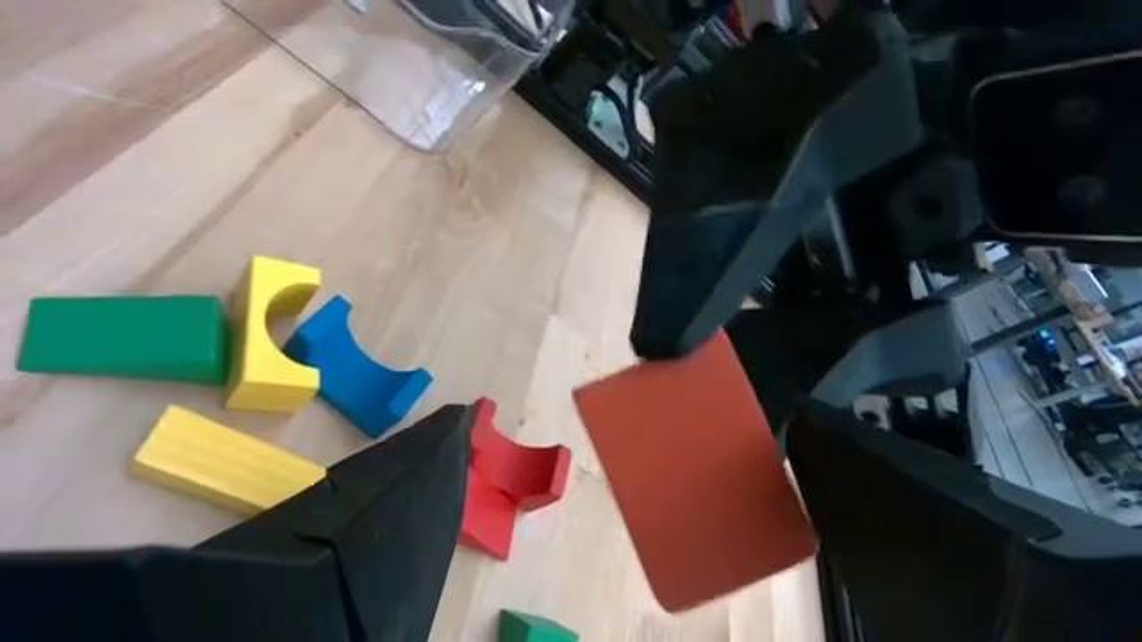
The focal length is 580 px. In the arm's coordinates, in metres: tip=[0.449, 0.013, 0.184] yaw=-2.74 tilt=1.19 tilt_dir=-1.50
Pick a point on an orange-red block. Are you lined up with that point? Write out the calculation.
Orange-red block: pixel (716, 519)
Where the gripper would land if lowered vertically: (632, 421)
Error right in the image ~ 0.013 m
Error up in the image ~ -0.018 m
Image right, in the arm's axes = (cos(yaw), sin(yaw)) = (cos(-2.74), sin(-2.74)) = (-0.920, -0.391)
Image up, in the arm's axes = (-sin(yaw), cos(yaw)) = (0.391, -0.920)
Move = error right * image right + error up * image up = 0.013 * (-0.920, -0.391) + (-0.018) * (0.391, -0.920) = (-0.019, 0.011) m
New position = tip + move = (0.449, 0.013) + (-0.019, 0.011) = (0.430, 0.024) m
Length of the move = sqrt((-0.019)**2 + 0.011**2) = 0.022 m
Lined up (within 0.02 m)? 0.022 >= 0.02, so no
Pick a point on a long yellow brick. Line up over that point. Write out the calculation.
Long yellow brick: pixel (197, 455)
Where the gripper would land if lowered vertically: (632, 421)
Error right in the image ~ -0.056 m
Error up in the image ~ 0.044 m, ignoring height (the point only appears below the landing spot because of the viewpoint)
Image right, in the arm's axes = (cos(yaw), sin(yaw)) = (cos(-2.74), sin(-2.74)) = (-0.920, -0.391)
Image up, in the arm's axes = (-sin(yaw), cos(yaw)) = (0.391, -0.920)
Move = error right * image right + error up * image up = -0.056 * (-0.920, -0.391) + 0.044 * (0.391, -0.920) = (0.069, -0.019) m
New position = tip + move = (0.449, 0.013) + (0.069, -0.019) = (0.518, -0.006) m
Length of the move = sqrt(0.069**2 + (-0.019)**2) = 0.072 m
Already lined up (within 0.02 m)? 0.072 >= 0.02, so no
